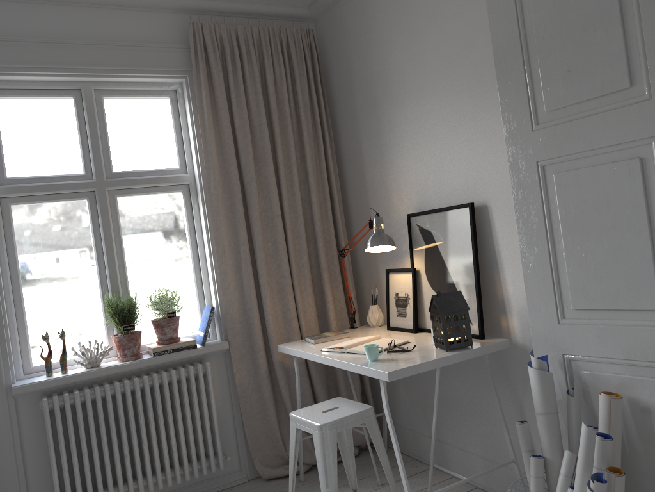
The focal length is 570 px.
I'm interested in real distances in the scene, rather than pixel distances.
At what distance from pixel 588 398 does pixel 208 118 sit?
235 cm

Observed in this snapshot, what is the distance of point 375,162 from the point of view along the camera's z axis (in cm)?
328

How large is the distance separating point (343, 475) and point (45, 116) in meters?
2.54

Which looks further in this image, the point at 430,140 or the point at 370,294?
the point at 370,294

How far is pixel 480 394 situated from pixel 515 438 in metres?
0.25

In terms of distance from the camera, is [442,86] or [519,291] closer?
[519,291]

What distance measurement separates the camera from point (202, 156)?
10.7 feet

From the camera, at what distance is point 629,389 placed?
1917 mm

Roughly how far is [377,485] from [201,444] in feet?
3.17

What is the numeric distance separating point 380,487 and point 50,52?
2.83 meters

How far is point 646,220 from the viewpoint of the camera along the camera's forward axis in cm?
181

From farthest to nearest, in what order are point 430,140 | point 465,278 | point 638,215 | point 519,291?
point 430,140, point 465,278, point 519,291, point 638,215

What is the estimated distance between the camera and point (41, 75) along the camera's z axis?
115 inches

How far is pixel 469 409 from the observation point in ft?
9.24

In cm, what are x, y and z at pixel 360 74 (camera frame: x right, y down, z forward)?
(19, -99, 331)

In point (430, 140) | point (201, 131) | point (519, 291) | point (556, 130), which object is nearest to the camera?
point (556, 130)

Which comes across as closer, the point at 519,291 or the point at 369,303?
the point at 519,291

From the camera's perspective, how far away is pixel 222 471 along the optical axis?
3240 mm

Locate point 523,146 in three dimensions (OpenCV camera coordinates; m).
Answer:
(0.74, -0.37, 2.13)

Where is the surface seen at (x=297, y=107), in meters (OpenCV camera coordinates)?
(-0.19, -0.85, 3.52)

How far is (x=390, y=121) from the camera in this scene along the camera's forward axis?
10.2 ft

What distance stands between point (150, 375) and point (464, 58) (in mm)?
2234

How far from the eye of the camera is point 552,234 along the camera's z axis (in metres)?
2.09
